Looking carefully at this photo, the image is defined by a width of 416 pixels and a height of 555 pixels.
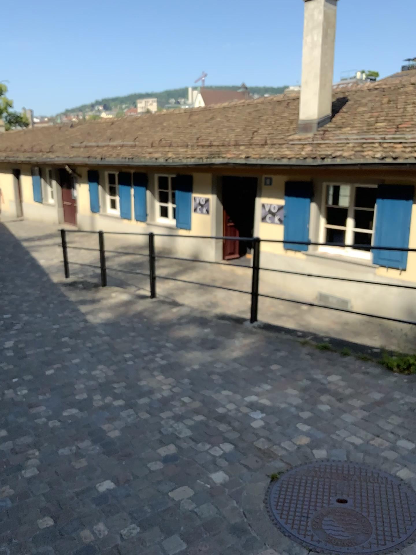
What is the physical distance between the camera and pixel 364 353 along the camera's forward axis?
13.7 ft

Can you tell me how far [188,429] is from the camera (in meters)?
3.05

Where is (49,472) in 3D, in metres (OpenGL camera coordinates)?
(-0.90, -1.11, -2.64)

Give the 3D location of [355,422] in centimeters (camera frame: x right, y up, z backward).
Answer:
(94, -94, -300)

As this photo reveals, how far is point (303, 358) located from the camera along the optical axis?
13.9ft

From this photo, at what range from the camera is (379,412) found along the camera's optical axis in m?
3.12

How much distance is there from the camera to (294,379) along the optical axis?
3.76 metres

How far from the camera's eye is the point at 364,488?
2.34 metres

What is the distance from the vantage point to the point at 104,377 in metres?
4.02

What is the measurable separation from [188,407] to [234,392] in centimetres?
41

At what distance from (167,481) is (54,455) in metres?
0.78

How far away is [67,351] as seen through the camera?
475cm

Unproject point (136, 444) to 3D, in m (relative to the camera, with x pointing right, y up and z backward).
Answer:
(-0.45, -1.04, -2.89)

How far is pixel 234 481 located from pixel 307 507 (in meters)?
0.41

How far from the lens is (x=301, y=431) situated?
9.62ft

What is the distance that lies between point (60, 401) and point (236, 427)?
4.64ft
